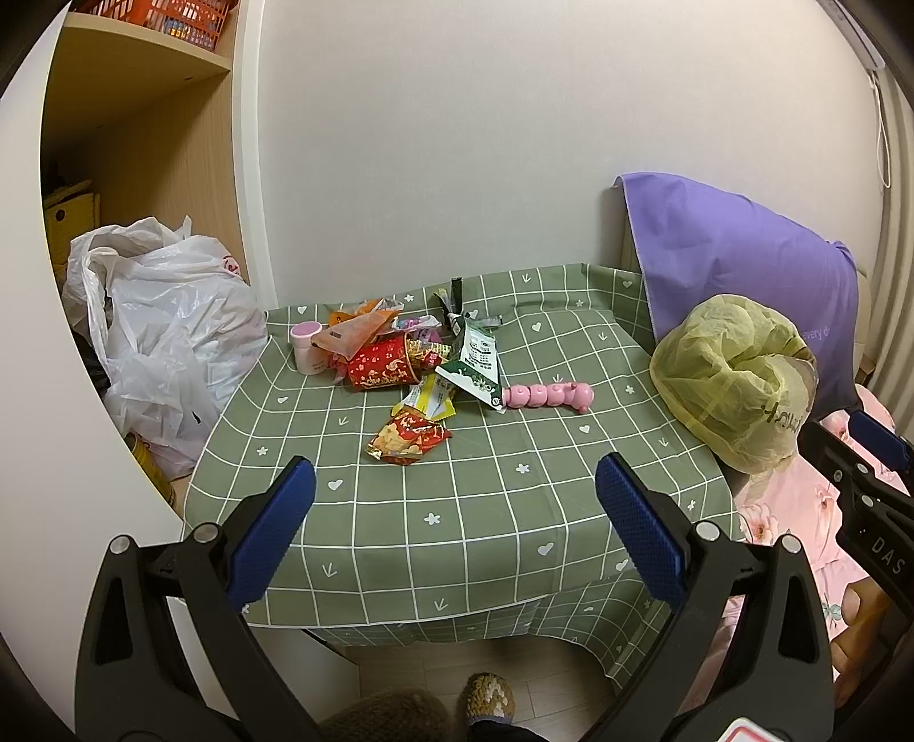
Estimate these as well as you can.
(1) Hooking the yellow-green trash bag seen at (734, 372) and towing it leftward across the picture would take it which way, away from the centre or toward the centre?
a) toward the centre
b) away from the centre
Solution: a)
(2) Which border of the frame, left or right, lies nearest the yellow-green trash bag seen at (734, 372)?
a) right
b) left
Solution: a)
